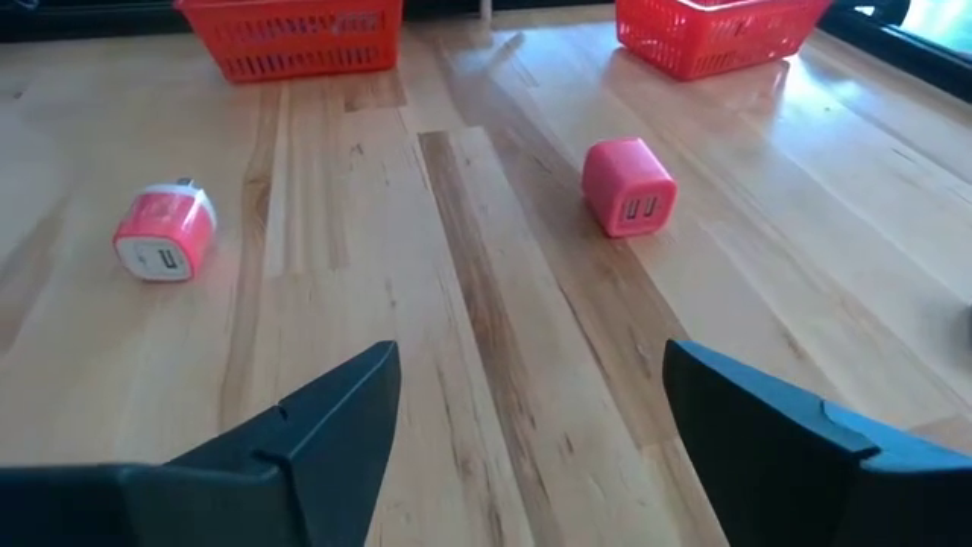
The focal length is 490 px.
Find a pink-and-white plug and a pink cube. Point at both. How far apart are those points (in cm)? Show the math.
Pink-and-white plug: pixel (163, 231), depth ~ 20.5 cm
Pink cube: pixel (631, 186), depth ~ 22.9 cm
Offset across the image ~ 20.4 cm
Depth offset = 22.9 - 20.5 = 2.4 cm
Straight-line distance = sqrt(offset across the image**2 + depth offset**2) = sqrt(20.4**2 + 2.4**2) = 20.5 cm
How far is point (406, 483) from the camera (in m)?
0.16
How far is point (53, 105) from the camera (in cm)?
33.6
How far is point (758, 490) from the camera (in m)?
0.08
